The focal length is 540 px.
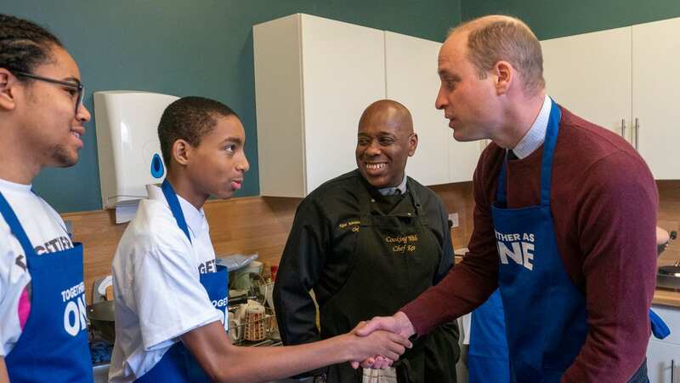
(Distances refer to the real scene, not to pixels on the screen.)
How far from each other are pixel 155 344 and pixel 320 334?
79 centimetres

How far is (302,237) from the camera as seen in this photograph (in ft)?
5.66

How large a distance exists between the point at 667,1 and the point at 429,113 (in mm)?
1455

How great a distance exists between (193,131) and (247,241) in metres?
1.30

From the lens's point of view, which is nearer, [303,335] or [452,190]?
[303,335]

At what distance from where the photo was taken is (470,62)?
117 cm

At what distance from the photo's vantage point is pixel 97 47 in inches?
82.8

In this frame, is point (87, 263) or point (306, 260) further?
point (87, 263)

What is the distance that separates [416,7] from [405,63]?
900 mm

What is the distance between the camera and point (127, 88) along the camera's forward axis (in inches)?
86.0

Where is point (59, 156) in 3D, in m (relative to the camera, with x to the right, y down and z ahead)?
(-0.53, -0.07, 1.01)

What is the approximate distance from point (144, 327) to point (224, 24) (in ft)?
5.70

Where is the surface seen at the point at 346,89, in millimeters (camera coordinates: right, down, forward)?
(29, -469, 2490)

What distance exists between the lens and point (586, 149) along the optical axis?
1065 mm

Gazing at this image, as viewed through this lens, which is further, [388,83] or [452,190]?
[452,190]

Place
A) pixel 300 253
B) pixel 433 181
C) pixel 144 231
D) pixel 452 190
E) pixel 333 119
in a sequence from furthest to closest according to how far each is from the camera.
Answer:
1. pixel 452 190
2. pixel 433 181
3. pixel 333 119
4. pixel 300 253
5. pixel 144 231

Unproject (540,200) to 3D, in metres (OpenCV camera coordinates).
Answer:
(0.42, 0.02, 1.14)

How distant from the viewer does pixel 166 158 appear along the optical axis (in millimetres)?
1348

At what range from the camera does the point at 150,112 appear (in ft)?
6.72

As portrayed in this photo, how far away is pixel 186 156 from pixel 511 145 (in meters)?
0.76

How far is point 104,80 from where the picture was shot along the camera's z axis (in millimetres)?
2119

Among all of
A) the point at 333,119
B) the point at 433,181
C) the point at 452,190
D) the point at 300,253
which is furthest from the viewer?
the point at 452,190

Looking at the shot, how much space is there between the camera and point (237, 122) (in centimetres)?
138
